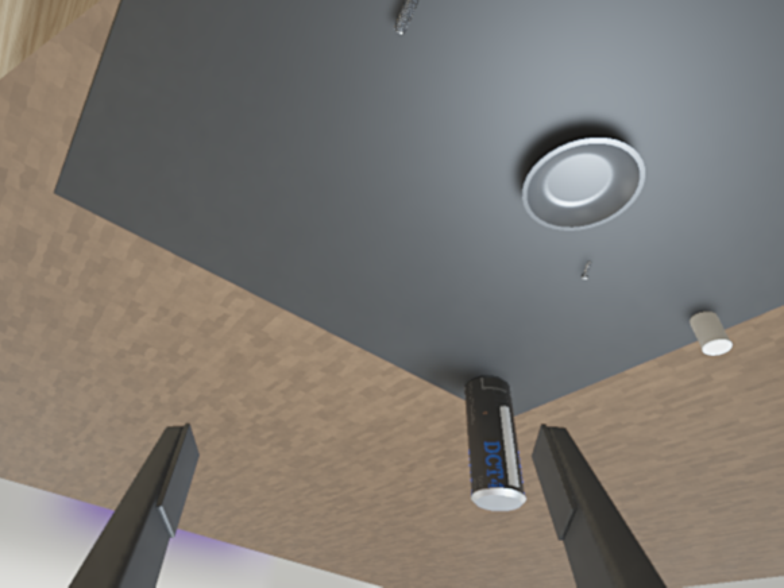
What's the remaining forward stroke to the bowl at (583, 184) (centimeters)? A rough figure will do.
27 cm

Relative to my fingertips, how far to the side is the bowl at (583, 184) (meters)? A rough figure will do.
0.17 m to the right

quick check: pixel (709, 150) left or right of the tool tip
right

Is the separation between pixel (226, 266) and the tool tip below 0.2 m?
no

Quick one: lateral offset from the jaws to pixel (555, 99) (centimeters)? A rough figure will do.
13 cm to the right

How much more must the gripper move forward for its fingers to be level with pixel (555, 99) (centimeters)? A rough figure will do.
27 cm

